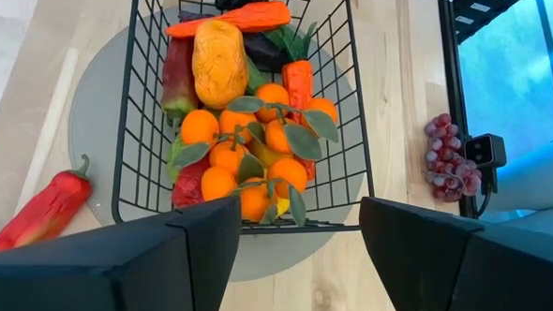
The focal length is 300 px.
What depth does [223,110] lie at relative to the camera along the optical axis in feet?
1.08

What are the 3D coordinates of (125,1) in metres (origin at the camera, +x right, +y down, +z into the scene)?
(-0.205, -0.208, 0.407)

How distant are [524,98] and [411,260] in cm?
207.1

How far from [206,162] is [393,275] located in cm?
24.4

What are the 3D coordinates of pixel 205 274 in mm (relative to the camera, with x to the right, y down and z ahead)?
(-17, 30, 74)

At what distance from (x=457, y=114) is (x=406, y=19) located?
0.641 feet

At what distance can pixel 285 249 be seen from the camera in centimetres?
37.1

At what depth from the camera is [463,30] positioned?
88.3 cm

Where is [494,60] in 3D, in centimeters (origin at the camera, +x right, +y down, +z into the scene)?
(120.8, -52.7, 167.5)

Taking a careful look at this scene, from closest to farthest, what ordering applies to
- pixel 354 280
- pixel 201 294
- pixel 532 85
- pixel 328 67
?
1. pixel 201 294
2. pixel 354 280
3. pixel 328 67
4. pixel 532 85

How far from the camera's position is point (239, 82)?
32.1 cm

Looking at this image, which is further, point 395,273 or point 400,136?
point 400,136

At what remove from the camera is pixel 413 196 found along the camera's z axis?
0.44 m

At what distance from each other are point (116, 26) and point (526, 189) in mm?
1044

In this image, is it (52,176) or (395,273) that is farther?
(52,176)

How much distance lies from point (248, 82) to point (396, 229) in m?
0.28

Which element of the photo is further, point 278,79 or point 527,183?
point 527,183

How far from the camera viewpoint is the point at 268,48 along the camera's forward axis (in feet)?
1.24

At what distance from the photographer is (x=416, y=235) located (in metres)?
0.08

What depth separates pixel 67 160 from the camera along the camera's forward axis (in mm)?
335

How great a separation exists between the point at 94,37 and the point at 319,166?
13.12 inches

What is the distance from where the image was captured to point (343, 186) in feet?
1.36

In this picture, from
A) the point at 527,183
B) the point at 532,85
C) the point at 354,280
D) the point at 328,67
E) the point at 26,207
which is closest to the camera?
the point at 26,207
